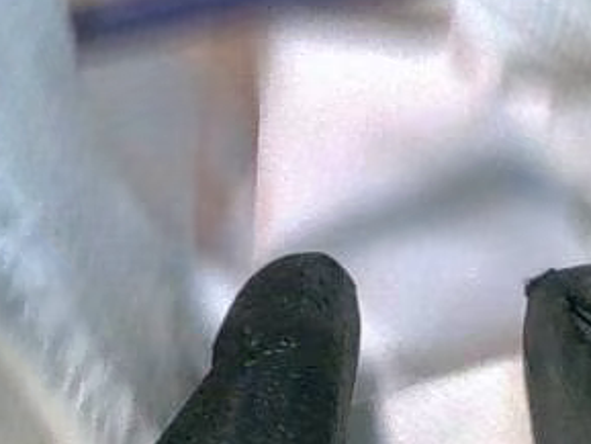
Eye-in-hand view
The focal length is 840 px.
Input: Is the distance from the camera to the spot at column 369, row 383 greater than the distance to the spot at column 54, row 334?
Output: Yep.
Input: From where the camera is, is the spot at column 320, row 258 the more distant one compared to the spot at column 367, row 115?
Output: Nope.
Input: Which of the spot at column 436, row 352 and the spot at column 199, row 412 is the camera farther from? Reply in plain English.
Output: That would be the spot at column 436, row 352.
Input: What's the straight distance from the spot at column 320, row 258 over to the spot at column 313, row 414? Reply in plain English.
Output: The distance is about 2.4 cm.
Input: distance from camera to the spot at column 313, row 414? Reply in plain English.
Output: I'd say 6.8 cm.
